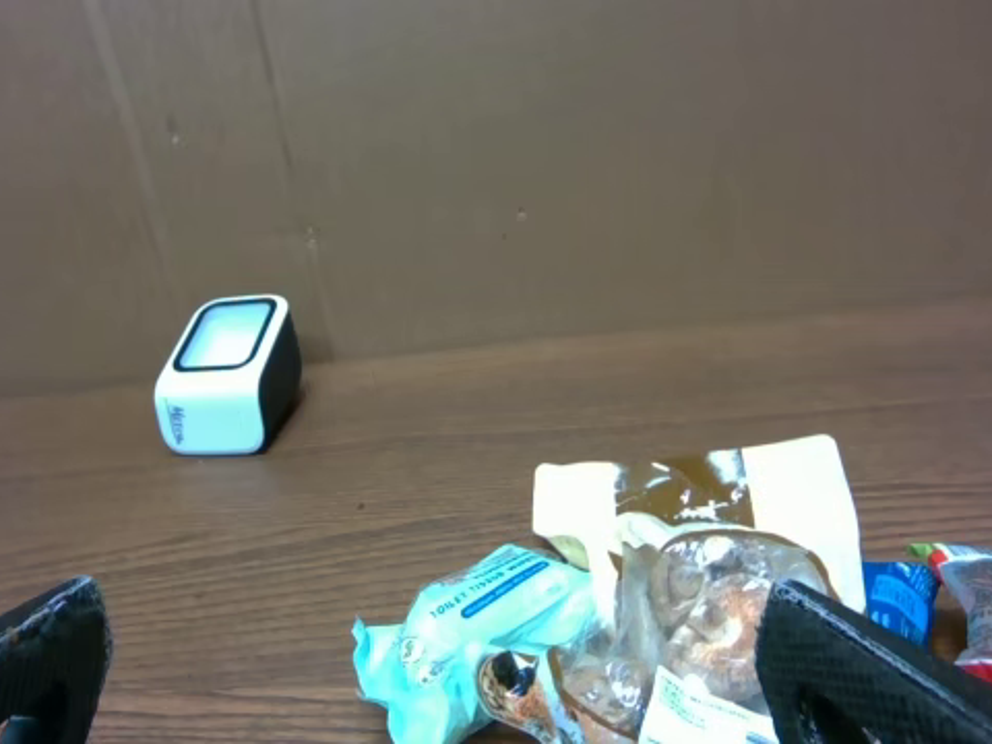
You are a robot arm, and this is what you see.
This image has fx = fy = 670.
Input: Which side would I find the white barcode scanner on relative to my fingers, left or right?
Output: left
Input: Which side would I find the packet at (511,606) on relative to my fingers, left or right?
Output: right
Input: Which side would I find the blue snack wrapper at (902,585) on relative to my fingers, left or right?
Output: right
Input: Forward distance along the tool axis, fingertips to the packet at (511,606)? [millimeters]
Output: 149
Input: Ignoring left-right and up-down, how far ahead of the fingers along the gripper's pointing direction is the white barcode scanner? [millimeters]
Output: 378
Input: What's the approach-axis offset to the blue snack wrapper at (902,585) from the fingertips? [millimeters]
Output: 136
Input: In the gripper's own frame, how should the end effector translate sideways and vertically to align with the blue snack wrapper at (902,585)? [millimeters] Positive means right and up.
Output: [189, -119]
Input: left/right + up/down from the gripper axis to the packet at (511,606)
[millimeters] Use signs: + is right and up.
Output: [34, -142]
